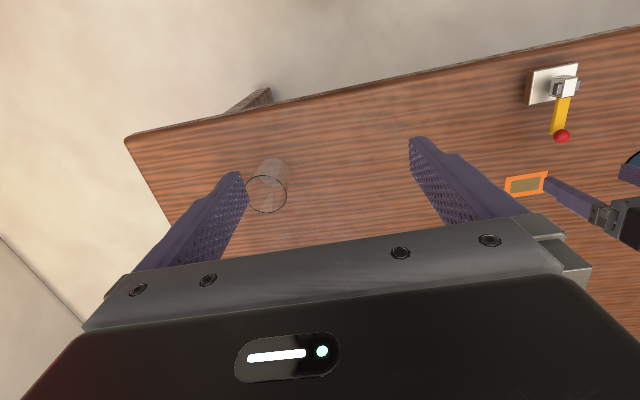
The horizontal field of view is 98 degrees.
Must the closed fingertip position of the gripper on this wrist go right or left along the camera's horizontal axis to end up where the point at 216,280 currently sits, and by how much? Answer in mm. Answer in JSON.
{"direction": "left", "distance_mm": 30}

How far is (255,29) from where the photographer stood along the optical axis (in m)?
1.12

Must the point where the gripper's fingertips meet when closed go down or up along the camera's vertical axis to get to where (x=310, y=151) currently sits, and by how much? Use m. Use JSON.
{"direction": "up", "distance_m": 0.077}

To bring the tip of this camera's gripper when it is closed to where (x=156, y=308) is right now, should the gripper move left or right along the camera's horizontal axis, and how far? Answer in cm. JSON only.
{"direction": "left", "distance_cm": 4.3}

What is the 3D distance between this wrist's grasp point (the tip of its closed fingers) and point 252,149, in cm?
39.4

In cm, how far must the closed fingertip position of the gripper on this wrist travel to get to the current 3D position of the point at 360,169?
38.9

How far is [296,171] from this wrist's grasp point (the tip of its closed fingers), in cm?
38.8

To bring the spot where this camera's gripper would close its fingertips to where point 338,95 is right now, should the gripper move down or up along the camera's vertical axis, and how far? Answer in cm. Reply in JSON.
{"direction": "up", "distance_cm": 16.7}

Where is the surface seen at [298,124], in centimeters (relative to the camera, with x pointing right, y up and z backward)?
(-4.0, 14.1, -52.0)

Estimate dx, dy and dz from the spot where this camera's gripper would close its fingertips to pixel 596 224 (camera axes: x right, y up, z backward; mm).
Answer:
(351, -50, -170)

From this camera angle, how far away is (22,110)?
129.8 cm

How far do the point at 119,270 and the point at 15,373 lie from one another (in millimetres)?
761

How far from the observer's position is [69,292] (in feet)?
6.25

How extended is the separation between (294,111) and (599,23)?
1.39 m

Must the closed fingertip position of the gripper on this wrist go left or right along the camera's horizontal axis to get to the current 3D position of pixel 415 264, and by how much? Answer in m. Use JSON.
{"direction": "right", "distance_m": 0.019}

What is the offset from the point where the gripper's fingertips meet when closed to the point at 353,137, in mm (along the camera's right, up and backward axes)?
(61, 101, -346)

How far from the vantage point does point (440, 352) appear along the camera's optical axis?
4.5 cm

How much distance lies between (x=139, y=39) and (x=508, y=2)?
147.3cm

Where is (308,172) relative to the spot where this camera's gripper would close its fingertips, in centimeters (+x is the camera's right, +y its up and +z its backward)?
(-2.6, 3.7, -38.3)

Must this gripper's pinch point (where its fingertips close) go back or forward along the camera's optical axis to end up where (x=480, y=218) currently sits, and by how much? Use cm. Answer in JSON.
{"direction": "back", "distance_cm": 9.4}
